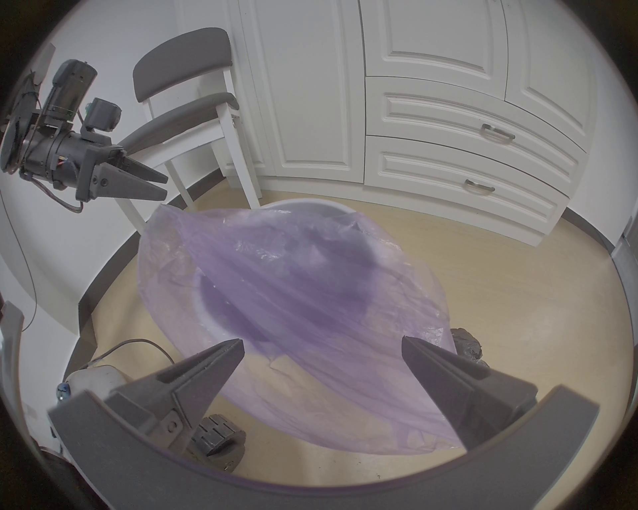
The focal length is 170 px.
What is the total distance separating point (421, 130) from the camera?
38.7cm

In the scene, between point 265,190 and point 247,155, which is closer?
point 247,155

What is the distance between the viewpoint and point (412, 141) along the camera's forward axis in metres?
0.423

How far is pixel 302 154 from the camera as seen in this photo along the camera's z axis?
2.009ft

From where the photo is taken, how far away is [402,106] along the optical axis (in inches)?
14.16

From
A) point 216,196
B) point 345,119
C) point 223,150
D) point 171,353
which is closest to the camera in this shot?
point 171,353

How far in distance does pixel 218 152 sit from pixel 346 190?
0.706 metres

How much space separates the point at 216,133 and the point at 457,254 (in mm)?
716

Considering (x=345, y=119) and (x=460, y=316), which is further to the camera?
(x=345, y=119)

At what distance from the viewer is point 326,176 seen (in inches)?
25.35

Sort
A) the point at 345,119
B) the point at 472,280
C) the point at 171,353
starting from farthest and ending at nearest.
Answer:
the point at 345,119 > the point at 472,280 > the point at 171,353

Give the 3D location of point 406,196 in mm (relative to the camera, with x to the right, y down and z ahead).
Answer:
(323, -216, 572)

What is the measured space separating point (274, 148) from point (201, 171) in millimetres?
623

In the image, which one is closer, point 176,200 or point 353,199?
point 353,199

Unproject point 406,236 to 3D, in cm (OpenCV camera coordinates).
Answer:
(28.3, -6.2, 52.2)

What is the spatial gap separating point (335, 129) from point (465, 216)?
0.562 m

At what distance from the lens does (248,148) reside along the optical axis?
0.620m

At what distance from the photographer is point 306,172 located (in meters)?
0.663

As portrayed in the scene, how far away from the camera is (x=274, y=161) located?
26.72 inches

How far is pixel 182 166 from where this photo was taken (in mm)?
761

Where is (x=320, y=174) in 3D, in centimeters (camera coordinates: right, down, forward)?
(0.6, -32.2, 64.5)

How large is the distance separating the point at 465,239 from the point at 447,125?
0.369m

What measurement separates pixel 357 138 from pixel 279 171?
37.2cm
